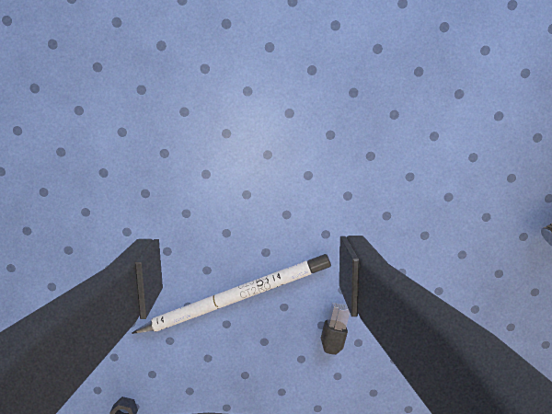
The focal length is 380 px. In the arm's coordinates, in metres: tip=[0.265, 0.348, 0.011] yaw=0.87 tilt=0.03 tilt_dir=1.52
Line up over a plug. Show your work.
Plug: pixel (335, 328)
Where the gripper would land: (252, 203)
Gap right in the image ≈ 0.054 m
Gap up in the image ≈ -0.085 m
Image right, in the arm's axes = (cos(yaw), sin(yaw)) = (cos(0.87), sin(0.87)) = (0.645, 0.764)
Image up, in the arm's axes = (-sin(yaw), cos(yaw)) = (-0.764, 0.645)
Move = gap right * image right + gap up * image up = 0.054 * (0.645, 0.764) + (-0.085) * (-0.764, 0.645) = (0.100, -0.014) m
Target = tip + move = (0.265, 0.348) + (0.100, -0.014) = (0.365, 0.334) m
Length of the move = sqrt(0.100^2 + (-0.014)^2) = 0.101 m
Lined up before the move (within 0.02 m)? 0.101 >= 0.02, so no
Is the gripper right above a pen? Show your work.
Pen: pixel (236, 293)
Where the gripper would land: (252, 203)
Gap right in the image ≈ -0.012 m
Gap up in the image ≈ -0.060 m
Image right, in the arm's axes = (cos(yaw), sin(yaw)) = (cos(0.87), sin(0.87)) = (0.645, 0.764)
Image up, in the arm's axes = (-sin(yaw), cos(yaw)) = (-0.764, 0.645)
Move = gap right * image right + gap up * image up = -0.012 * (0.645, 0.764) + (-0.060) * (-0.764, 0.645) = (0.038, -0.048) m
Target = tip + move = (0.265, 0.348) + (0.038, -0.048) = (0.303, 0.300) m
Length of the move = sqrt(0.038^2 + (-0.048)^2) = 0.061 m
Lined up (within 0.02 m)? 0.061 >= 0.02, so no
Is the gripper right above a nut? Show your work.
Nut: pixel (125, 406)
Where the gripper would land: (252, 203)
Gap right in the image ≈ -0.095 m
Gap up in the image ≈ -0.145 m
Image right, in the arm's axes = (cos(yaw), sin(yaw)) = (cos(0.87), sin(0.87)) = (0.645, 0.764)
Image up, in the arm's axes = (-sin(yaw), cos(yaw)) = (-0.764, 0.645)
Move = gap right * image right + gap up * image up = -0.095 * (0.645, 0.764) + (-0.145) * (-0.764, 0.645) = (0.050, -0.166) m
Target = tip + move = (0.265, 0.348) + (0.050, -0.166) = (0.315, 0.182) m
Length of the move = sqrt(0.050^2 + (-0.166)^2) = 0.173 m
Lined up (within 0.02 m)? 0.173 >= 0.02, so no
